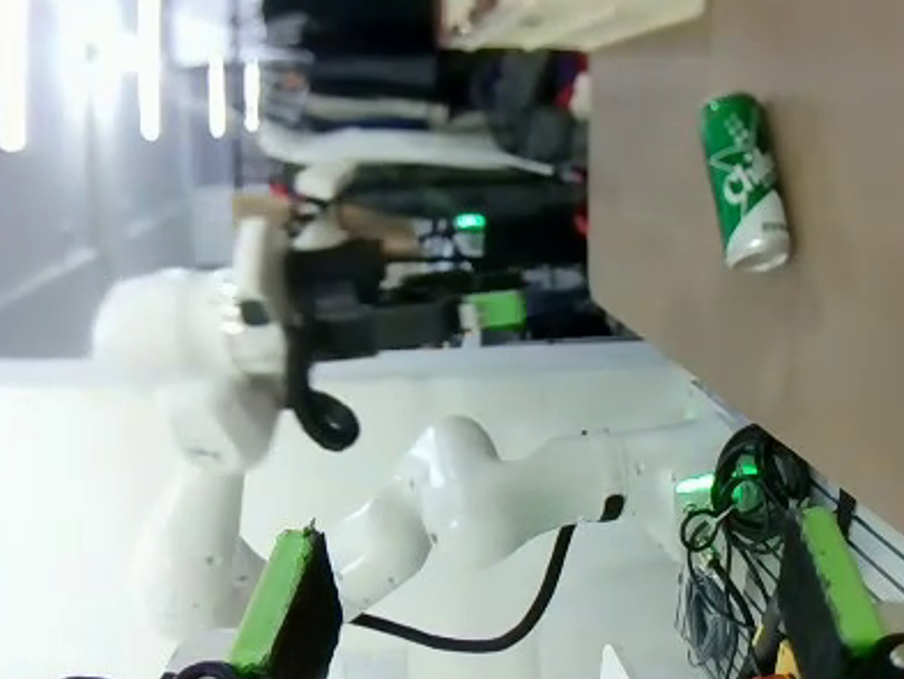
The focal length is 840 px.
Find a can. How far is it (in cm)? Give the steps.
Location: (744, 180)
Opposite edges: (727, 96), (762, 272)
Size in the image = sqrt((762 - 727)^2 + (272 - 96)^2) = 179 px
True size: about 14.1 cm
Distance = focal length * true size / size in the image = 840 * 14.1 / 179 = 66.2 cm
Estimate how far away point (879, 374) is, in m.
0.515
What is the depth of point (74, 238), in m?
3.022
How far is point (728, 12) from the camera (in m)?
0.708
